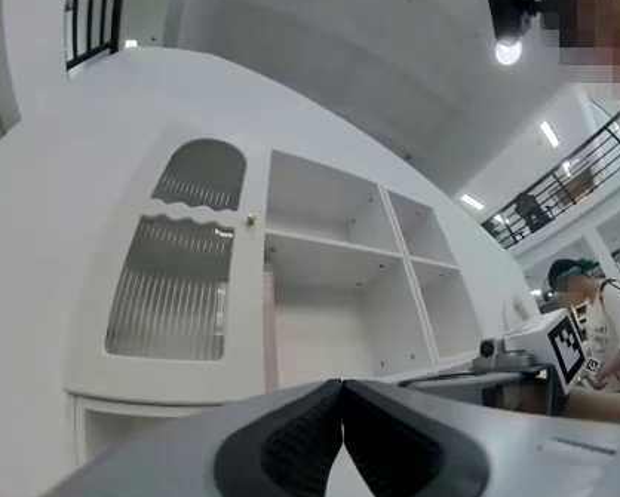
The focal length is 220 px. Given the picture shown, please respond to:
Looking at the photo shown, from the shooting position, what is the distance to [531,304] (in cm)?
148.4

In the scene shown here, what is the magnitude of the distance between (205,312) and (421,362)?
1.657ft

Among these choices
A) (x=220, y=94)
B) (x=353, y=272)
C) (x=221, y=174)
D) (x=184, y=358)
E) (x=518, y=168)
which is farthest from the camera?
(x=518, y=168)

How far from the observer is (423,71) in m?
3.502

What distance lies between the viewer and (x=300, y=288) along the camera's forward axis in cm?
72.0

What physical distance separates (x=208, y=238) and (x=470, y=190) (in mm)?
6296

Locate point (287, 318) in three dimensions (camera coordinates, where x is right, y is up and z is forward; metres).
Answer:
(-0.072, -0.207, 0.651)

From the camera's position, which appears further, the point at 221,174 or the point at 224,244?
the point at 221,174

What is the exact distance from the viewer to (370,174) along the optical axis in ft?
4.495

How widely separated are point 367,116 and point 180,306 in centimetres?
529.3

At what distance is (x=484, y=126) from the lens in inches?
150.01

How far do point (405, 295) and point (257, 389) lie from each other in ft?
1.488

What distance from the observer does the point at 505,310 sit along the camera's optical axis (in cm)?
116.9

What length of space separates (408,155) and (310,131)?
4.626 m

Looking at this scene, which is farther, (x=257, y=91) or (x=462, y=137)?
(x=462, y=137)

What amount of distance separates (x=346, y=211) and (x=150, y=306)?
75.1 cm

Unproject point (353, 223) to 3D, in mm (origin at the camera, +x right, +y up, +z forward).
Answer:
(179, 107, 918)

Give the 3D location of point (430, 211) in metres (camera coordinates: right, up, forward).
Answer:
(0.519, 0.171, 0.886)

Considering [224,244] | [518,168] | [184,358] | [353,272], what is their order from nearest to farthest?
[184,358], [224,244], [353,272], [518,168]

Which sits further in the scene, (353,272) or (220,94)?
(220,94)

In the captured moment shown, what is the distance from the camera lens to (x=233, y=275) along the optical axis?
394mm

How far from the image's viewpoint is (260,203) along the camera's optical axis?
51.2 centimetres

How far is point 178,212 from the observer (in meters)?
0.426
